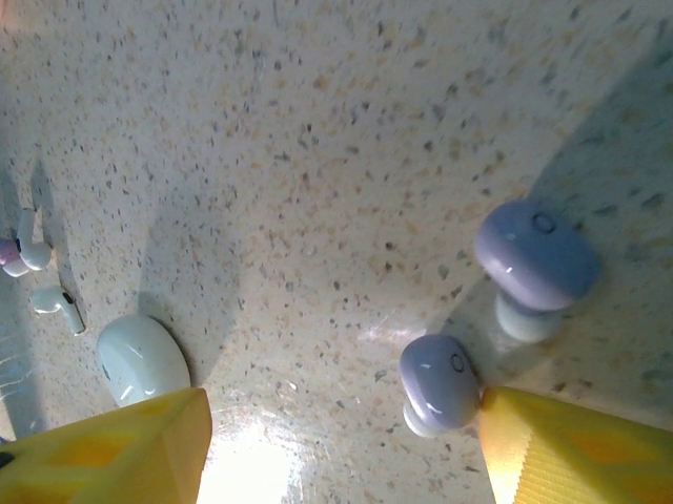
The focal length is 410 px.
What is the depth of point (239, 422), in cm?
16.5
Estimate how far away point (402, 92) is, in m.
0.087
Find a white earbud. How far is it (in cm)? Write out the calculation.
Position in the image: (49, 299)
Opposite edges: (36, 291), (80, 318)
Apparent size = √((80 - 36)² + (318 - 291)²) = 52 px
Real size ≈ 2.7 cm
Distance from the camera = focal length × real size / apparent size = 410 × 2.7 / 52 = 21.3 cm
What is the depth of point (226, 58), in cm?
11.2
